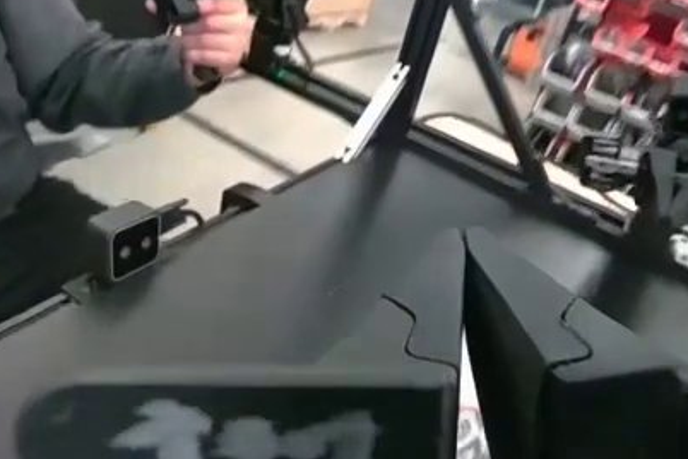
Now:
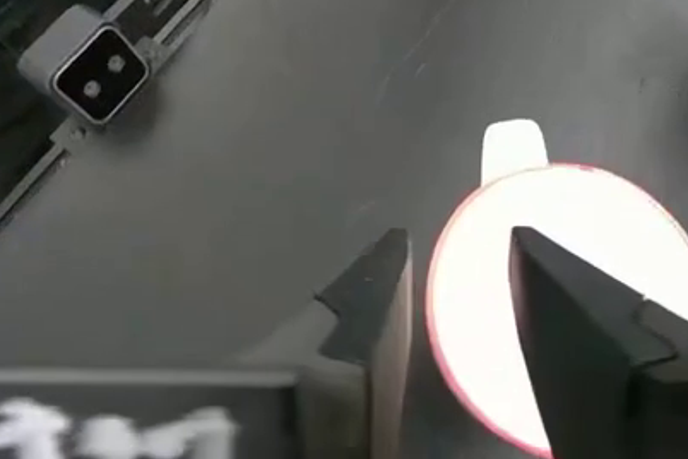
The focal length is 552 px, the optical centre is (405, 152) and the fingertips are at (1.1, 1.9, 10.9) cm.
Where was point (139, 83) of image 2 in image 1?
[149, 263]
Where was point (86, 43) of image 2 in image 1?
[140, 219]
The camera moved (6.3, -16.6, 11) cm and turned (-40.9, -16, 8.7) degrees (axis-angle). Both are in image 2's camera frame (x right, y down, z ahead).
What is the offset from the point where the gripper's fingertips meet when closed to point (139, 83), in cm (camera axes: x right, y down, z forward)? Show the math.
In image 1: (149, 263)
Lens distortion: small
With the camera's turn undone = (149, 263) rotated by (40.9, 16, -8.7) degrees = (296, -124)
Shift in y = -124 - 83 = -207 px
Pixels from centre = -124 - 152 = -276 px
Depth = (focal length * move down - pixels from centre * move ahead) / shift = (552 * (-16.6) - (-276) * 11) / (-207) = (-9163.2 - (-3036)) / (-207) = -6127.2 / (-207) = 29.6 cm
Right of the camera ~ -14.4 cm
Down from the camera ~ -3.8 cm
From the fingertips = (right, down, depth) - fingertips = (-14.4, -3.8, 29.6) - (1.1, 1.9, 10.9) = (-15.5, -5.7, 18.7) cm
Between the fingers? no
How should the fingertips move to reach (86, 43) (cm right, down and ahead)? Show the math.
In image 1: (140, 219)
Lens distortion: small
With the camera's turn undone = (140, 219) rotated by (40.9, 16, -8.7) degrees = (271, -172)
Shift in y = -172 - 43 = -215 px
Pixels from centre = -172 - 152 = -324 px
Depth = (focal length * move down - pixels from centre * move ahead) / shift = (552 * (-16.6) - (-324) * 11) / (-215) = (-9163.2 - (-3564)) / (-215) = -5599.2 / (-215) = 26.0 cm
Right of the camera ~ -15.2 cm
Down from the camera ~ -5.2 cm
From the fingertips = (right, down, depth) - fingertips = (-15.2, -5.2, 26.0) - (1.1, 1.9, 10.9) = (-16.3, -7.1, 15.1) cm
Between the fingers? no
